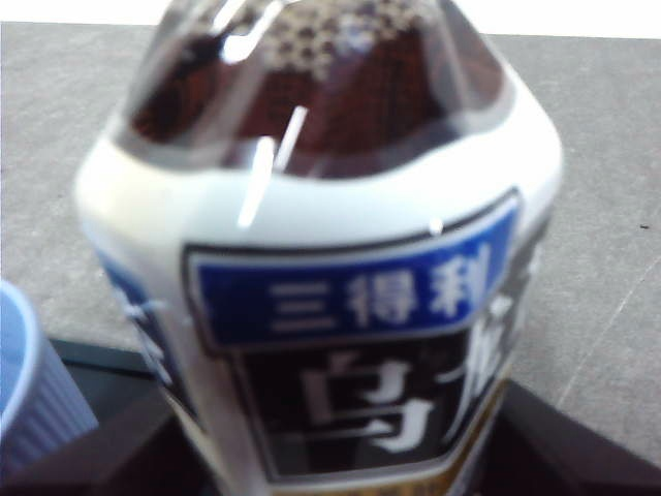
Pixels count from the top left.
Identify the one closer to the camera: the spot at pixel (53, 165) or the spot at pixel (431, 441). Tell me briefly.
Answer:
The spot at pixel (431, 441), it seems.
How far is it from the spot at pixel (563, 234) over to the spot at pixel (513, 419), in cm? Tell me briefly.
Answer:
approx 23.0 cm
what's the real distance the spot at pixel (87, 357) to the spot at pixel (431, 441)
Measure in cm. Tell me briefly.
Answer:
Around 22.4 cm.
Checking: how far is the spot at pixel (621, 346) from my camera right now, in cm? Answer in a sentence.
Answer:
That's 22.8 cm.
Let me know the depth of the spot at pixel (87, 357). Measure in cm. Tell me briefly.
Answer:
23.9 cm.
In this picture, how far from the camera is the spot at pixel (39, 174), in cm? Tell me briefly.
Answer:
35.8 cm.
